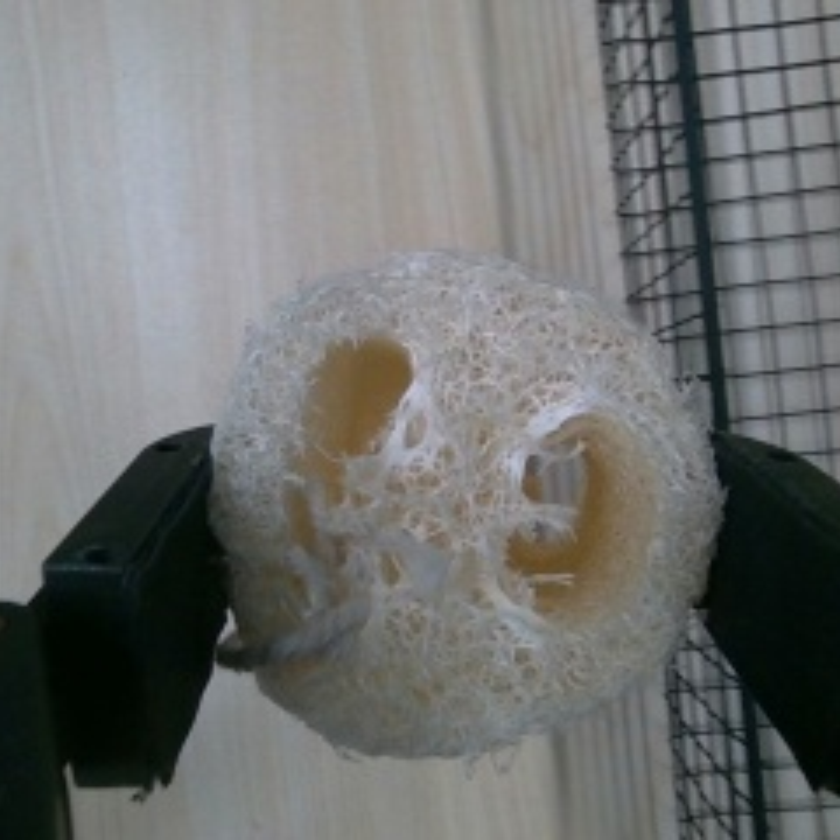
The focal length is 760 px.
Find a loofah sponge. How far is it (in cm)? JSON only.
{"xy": [463, 505], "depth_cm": 7.6}
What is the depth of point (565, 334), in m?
0.078
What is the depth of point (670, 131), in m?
0.229
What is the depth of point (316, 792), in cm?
23.8
